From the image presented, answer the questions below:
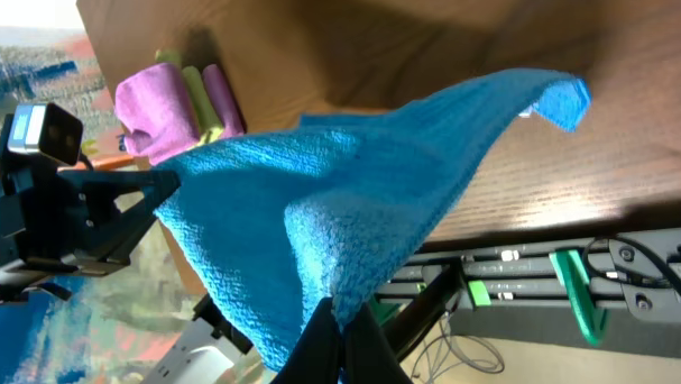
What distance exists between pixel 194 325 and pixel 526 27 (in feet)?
1.54

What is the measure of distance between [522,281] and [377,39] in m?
0.27

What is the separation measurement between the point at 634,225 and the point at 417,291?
0.684 ft

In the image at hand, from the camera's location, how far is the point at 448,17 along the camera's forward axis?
320mm

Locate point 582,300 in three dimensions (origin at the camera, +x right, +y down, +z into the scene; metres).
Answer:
(0.193, 0.086, 0.288)

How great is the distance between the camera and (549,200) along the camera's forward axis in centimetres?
30.8

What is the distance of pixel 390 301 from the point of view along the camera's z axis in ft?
1.45

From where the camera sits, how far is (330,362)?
6.1 cm

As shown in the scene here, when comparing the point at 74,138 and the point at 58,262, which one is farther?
the point at 74,138

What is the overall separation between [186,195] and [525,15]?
29.2 cm

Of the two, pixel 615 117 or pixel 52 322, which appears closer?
pixel 615 117

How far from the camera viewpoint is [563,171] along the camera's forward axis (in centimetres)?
29.5

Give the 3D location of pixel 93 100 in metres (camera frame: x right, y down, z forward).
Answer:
(-0.766, -0.284, 1.113)

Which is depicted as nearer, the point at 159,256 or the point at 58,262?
the point at 58,262

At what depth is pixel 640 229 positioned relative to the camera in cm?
27.1

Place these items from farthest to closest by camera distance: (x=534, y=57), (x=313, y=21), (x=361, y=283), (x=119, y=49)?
(x=119, y=49) → (x=313, y=21) → (x=534, y=57) → (x=361, y=283)

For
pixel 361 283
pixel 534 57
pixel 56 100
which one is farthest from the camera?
pixel 56 100

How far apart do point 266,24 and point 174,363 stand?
0.43 m

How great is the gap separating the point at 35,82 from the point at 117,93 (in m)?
0.73

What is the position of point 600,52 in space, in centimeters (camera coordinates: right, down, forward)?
(18.5, -10.0, 25.7)

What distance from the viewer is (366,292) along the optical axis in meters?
0.09

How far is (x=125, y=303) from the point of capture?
108.8 cm

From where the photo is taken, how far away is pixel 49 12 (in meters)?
1.01
